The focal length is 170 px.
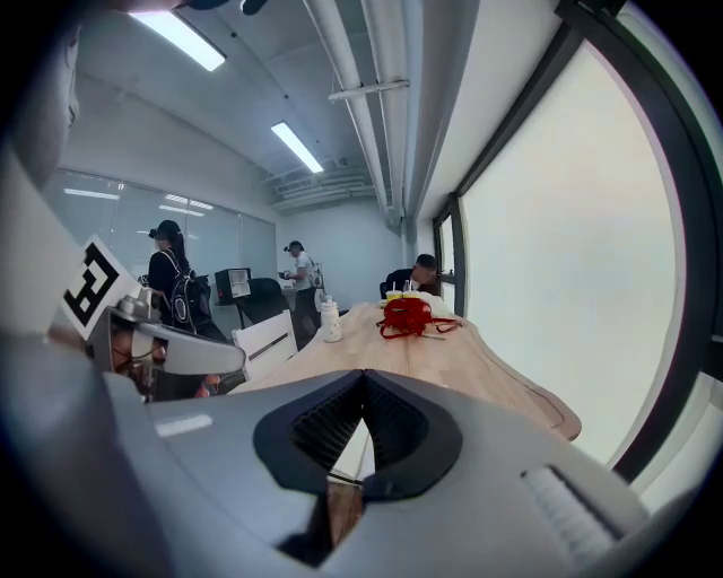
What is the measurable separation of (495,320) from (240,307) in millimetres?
3263

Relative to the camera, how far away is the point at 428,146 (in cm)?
108.3

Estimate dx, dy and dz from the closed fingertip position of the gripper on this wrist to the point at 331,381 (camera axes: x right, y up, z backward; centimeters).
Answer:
(-1.1, -0.1, 2.0)

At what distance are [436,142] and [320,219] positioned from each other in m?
3.34

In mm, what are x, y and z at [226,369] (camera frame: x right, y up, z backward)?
(-130, -80, -125)

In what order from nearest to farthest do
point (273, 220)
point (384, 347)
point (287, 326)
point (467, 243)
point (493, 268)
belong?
point (384, 347), point (287, 326), point (493, 268), point (467, 243), point (273, 220)

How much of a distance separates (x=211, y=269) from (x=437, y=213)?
361.4 centimetres

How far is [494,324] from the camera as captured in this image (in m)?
1.04

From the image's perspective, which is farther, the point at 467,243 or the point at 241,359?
the point at 467,243

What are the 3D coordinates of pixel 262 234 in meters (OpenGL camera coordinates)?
(-2.317, 1.159, -3.474)

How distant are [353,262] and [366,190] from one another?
157.0cm

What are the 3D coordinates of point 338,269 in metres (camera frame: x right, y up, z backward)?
(-0.580, 0.353, -3.799)

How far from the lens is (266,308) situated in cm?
110.2

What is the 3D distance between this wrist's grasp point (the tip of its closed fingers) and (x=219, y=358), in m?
0.13

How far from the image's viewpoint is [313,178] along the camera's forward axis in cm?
309.7

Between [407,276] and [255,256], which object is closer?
[407,276]

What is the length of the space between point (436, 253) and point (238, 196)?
376.6 centimetres

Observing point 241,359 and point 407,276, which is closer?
point 241,359

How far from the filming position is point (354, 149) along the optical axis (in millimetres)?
2649

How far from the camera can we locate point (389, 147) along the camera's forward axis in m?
1.13

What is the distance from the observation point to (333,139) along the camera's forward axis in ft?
7.75

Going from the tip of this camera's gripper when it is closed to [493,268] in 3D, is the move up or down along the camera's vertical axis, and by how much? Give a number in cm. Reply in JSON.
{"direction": "up", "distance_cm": 17.3}

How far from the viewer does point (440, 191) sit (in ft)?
4.78

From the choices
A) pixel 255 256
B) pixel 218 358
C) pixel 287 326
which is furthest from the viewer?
pixel 255 256

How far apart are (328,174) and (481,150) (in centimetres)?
319.1

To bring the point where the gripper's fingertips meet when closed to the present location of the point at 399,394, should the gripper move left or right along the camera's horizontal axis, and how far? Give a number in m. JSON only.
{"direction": "right", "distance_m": 0.023}

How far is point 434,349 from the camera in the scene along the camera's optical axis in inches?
21.99
